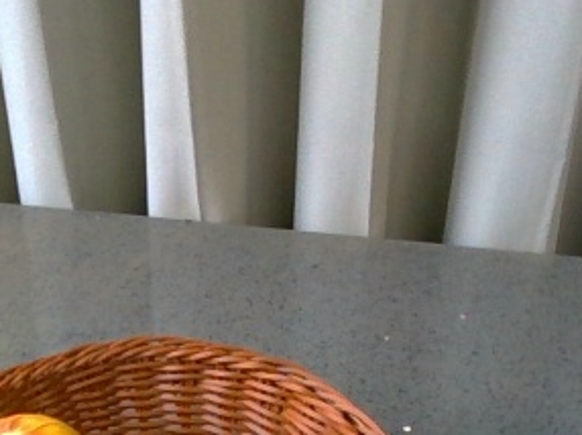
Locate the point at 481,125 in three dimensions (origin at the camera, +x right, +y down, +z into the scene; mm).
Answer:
(143, -69, 634)

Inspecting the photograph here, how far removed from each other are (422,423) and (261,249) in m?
0.233

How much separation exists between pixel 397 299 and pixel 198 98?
21.1cm

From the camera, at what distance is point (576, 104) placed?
2.001ft

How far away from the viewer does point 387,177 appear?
2.139 ft

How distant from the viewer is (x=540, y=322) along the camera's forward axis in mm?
572

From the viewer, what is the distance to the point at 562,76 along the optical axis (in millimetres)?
599

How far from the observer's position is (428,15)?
61.1 cm

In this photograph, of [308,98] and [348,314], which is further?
[308,98]

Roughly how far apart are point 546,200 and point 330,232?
17.0cm

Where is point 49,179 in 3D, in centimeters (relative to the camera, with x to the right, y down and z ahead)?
(-20.5, -3.2, 68.4)

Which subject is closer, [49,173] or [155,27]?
[155,27]

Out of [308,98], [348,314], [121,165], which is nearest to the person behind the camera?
[348,314]

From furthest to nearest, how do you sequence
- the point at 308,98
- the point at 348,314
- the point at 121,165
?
the point at 121,165 > the point at 308,98 > the point at 348,314

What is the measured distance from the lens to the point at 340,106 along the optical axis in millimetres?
621

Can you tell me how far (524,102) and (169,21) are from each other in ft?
0.864

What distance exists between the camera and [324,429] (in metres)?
0.359

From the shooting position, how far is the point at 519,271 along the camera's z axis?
0.639 metres

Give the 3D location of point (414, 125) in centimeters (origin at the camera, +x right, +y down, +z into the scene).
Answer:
(9.5, -7.1, 64.8)

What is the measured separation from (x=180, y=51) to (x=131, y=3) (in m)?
0.073

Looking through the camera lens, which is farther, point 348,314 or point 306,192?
point 306,192

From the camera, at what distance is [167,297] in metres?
0.578

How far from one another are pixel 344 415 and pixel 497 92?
34.1 cm
